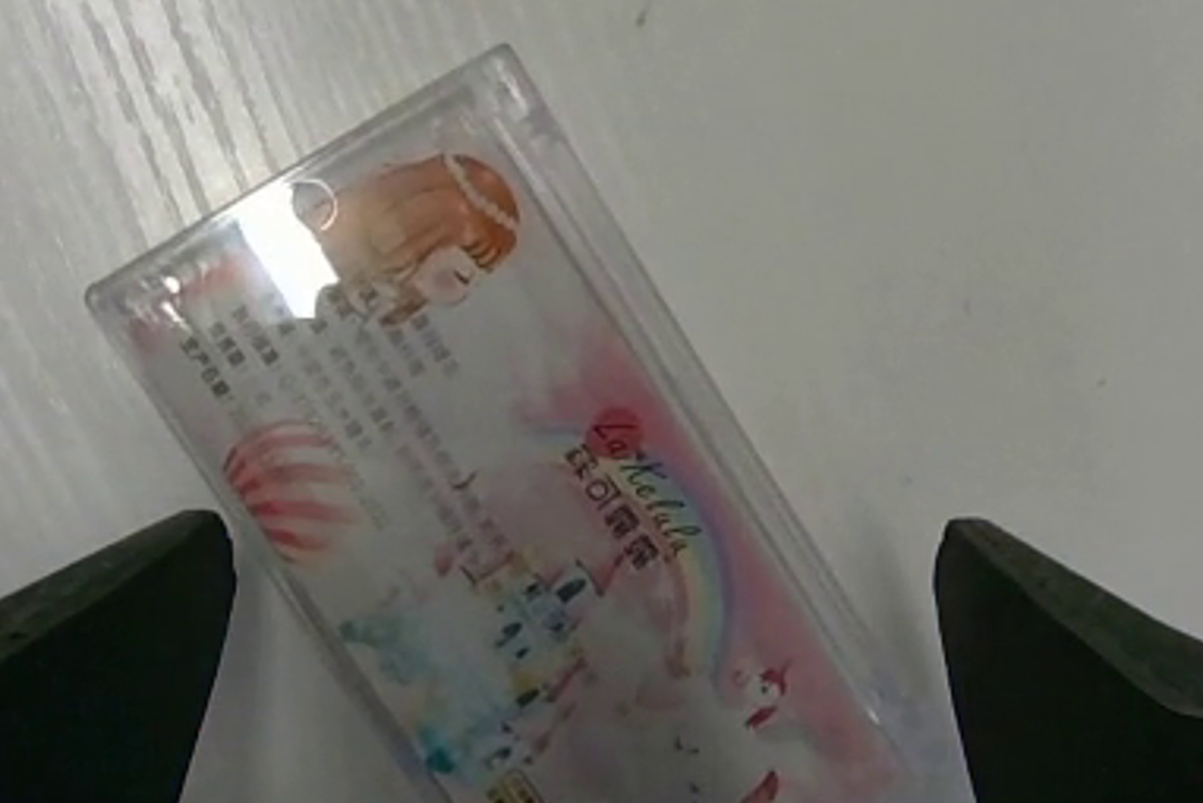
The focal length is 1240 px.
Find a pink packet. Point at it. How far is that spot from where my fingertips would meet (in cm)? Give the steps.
Where the fingertips would meet: pixel (577, 543), depth ≈ 14.9 cm
Pink packet: pixel (508, 552), depth ≈ 16.2 cm
Ahead = object depth - fingertip depth = 16.2 - 14.9 = 1.3 cm
Right of the fingertips ≈ -1.0 cm
Down from the fingertips ≈ 0.3 cm
Straight-line distance = √(ahead² + right² + down²) = √(1.3² + (-1.0)² + 0.3²) = 1.7 cm
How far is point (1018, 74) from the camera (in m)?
0.18
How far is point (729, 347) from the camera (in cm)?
17.6
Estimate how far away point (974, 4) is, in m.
0.18
